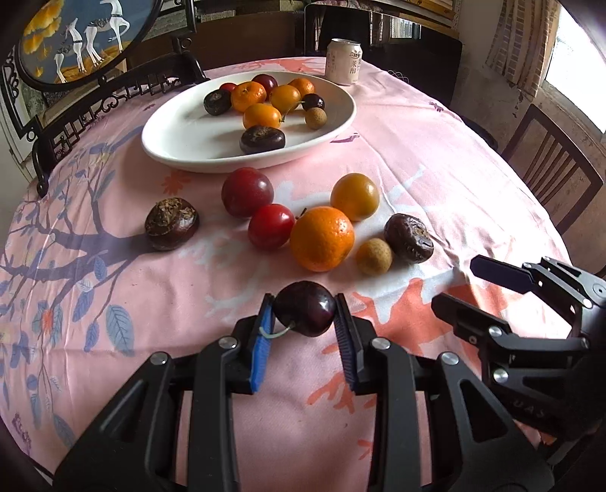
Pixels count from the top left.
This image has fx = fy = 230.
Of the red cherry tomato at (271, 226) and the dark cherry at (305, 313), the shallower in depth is the dark cherry.
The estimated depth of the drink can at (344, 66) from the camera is 0.327 m.
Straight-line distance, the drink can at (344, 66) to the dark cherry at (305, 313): 0.415 m.
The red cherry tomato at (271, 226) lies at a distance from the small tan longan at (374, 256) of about 0.067 m.
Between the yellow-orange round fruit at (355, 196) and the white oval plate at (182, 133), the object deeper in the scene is the white oval plate.
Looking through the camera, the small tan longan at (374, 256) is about 0.139 m away.
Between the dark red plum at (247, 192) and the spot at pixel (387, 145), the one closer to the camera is the dark red plum at (247, 192).
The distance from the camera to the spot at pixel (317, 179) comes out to 0.201 m.
